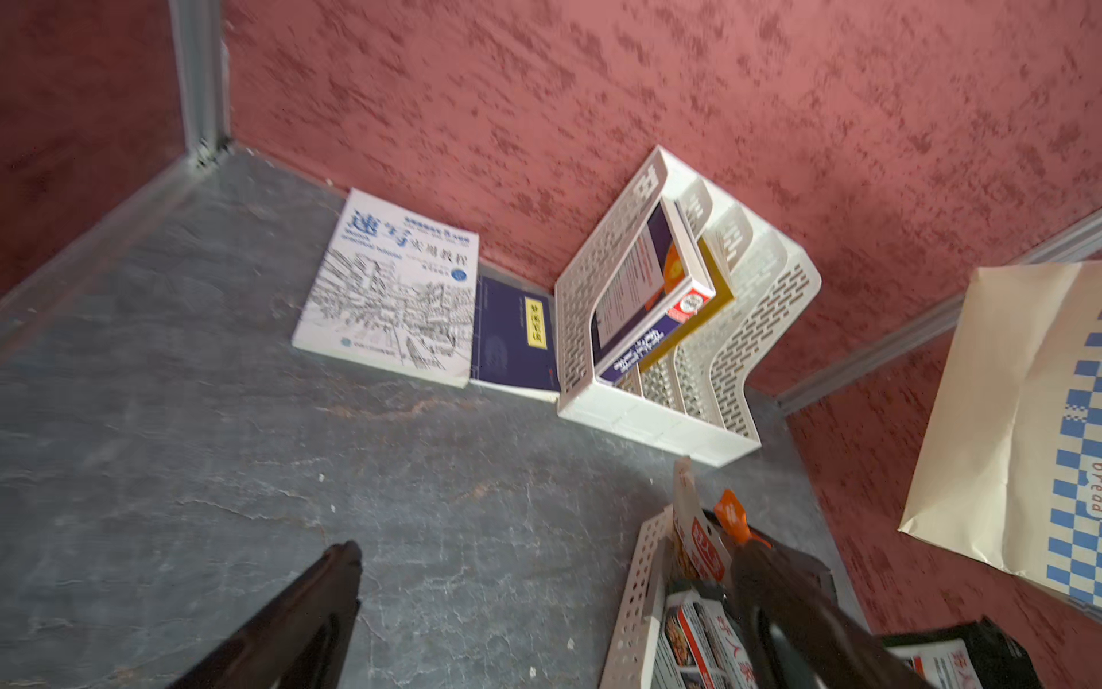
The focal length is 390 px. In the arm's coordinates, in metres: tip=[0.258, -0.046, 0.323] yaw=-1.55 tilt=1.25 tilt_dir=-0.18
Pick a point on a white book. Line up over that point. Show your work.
White book: at (388, 312)
Where the gripper would land: (340, 664)
Offset right in the picture ≈ -0.052 m (measured parallel to the ground, though from here the point appears right of the landing spot)
Offset up in the picture ≈ 0.316 m
Picture right, in the arm's axes = (cos(yaw), sin(yaw)) = (cos(-1.55), sin(-1.55)) = (0.021, -1.000)
Picture up, in the arm's axes = (-sin(yaw), cos(yaw)) = (1.000, 0.021)
Move = offset right · picture right + offset up · picture up = -0.052 · (0.021, -1.000) + 0.316 · (1.000, 0.021) = (0.315, 0.059) m
Goal = tip + move = (0.258, -0.046) + (0.315, 0.059) = (0.573, 0.013) m
Length of the move = √(0.315² + 0.059²) = 0.320 m
Lined up to begin with (within 0.02 m)? 0.320 ≥ 0.02, so no
